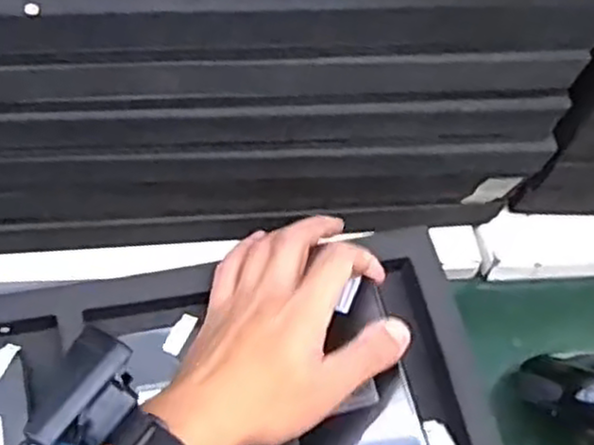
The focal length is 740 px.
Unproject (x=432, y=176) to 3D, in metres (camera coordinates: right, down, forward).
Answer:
(0.086, -0.028, 0.512)

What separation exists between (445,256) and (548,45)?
18.0 centimetres

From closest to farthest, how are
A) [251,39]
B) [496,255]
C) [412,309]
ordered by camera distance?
1. [251,39]
2. [412,309]
3. [496,255]

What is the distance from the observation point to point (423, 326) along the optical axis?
0.500 metres

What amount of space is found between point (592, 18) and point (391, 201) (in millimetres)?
155

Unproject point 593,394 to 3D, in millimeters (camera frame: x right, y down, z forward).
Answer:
(176, 106, 479)

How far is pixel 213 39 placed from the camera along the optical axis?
379 mm

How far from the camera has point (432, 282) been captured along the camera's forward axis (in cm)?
51.1

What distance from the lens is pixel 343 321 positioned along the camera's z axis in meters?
0.460

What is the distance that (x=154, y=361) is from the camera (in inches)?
17.99

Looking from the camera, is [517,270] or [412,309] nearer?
[412,309]

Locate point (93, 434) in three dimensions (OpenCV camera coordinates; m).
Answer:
(-0.101, 0.106, 0.354)

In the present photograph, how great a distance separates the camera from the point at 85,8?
35.3 cm

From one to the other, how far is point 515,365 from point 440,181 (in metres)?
0.145

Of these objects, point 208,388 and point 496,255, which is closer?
point 208,388

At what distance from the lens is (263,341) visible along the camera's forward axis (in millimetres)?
410

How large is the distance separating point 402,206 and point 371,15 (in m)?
0.166

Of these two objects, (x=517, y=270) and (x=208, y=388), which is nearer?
(x=208, y=388)

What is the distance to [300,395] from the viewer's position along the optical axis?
40.3 centimetres

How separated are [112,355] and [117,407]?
0.095 feet

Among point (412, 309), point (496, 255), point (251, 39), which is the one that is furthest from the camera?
point (496, 255)

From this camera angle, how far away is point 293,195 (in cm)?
49.1

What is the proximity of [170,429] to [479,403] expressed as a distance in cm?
20.8
